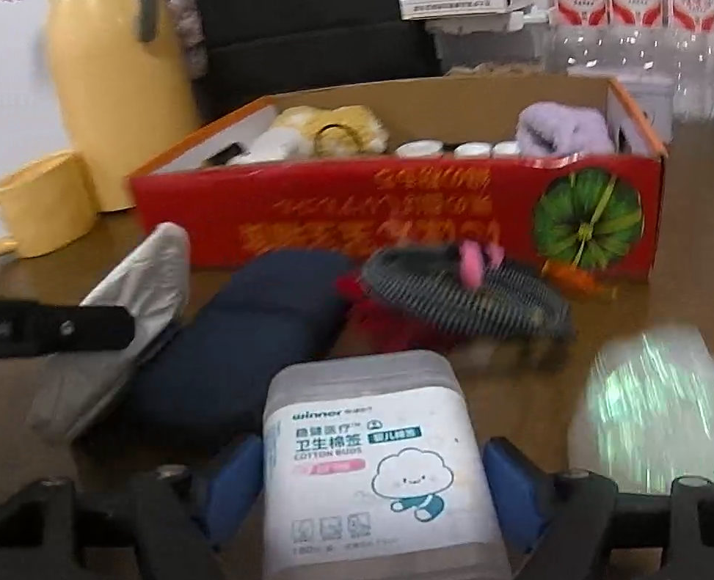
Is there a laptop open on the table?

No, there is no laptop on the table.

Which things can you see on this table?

Cotton bud container, red cardboard box, yellow mug, tall yellow container, dark blue item, grey ribbed item, shiny clear item, clear bottles

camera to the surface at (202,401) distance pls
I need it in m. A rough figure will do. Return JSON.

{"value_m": 0.21}

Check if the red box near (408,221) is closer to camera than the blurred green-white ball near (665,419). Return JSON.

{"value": false}

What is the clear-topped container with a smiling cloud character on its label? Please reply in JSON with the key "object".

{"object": "box of cotton buds"}

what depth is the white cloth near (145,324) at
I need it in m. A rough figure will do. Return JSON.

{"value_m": 0.22}

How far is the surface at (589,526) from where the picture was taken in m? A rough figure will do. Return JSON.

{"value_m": 0.07}

